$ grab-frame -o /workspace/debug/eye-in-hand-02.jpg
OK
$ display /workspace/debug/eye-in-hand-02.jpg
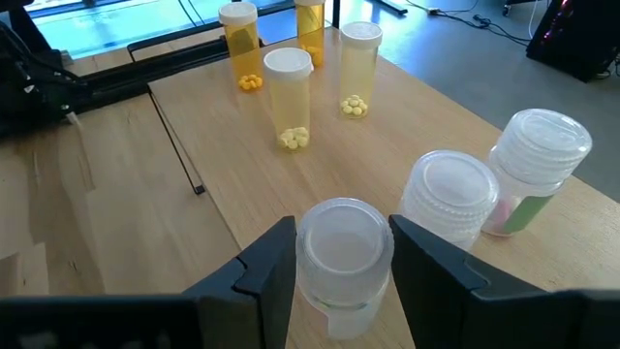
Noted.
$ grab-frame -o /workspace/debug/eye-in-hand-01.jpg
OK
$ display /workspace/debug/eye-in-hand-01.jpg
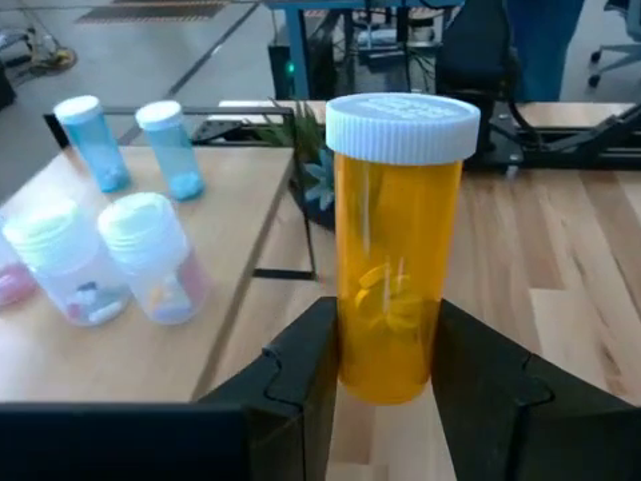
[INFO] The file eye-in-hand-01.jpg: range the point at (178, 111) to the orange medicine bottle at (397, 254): 23.1 centimeters
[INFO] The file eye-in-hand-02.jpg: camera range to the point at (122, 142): 42.8 centimeters
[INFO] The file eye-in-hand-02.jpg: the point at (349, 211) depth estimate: 10.2 centimeters
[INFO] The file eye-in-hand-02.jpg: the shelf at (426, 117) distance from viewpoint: 23.3 centimeters
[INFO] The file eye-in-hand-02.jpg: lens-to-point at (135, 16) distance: 261.8 centimeters
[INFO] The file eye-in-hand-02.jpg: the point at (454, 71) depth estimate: 214.5 centimeters
